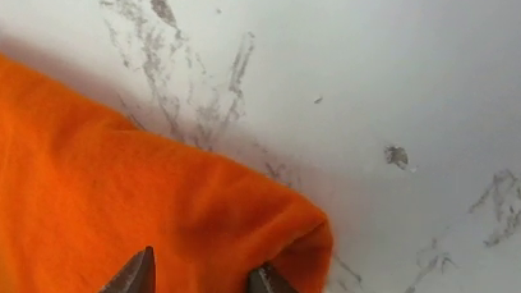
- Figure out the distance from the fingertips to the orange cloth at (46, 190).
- 6.9 cm
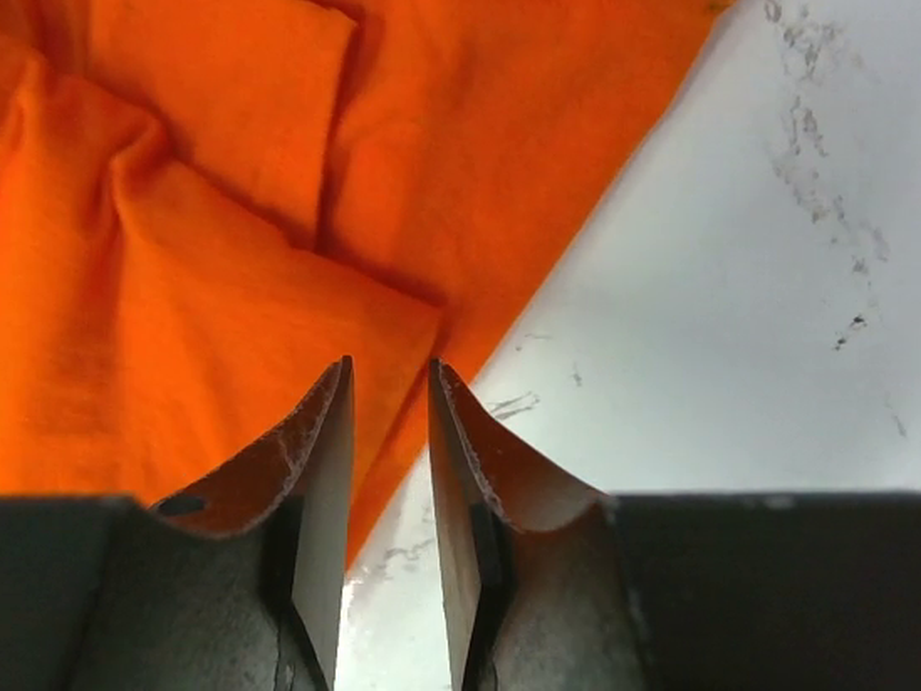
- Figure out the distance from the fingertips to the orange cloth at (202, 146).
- 8.9 cm
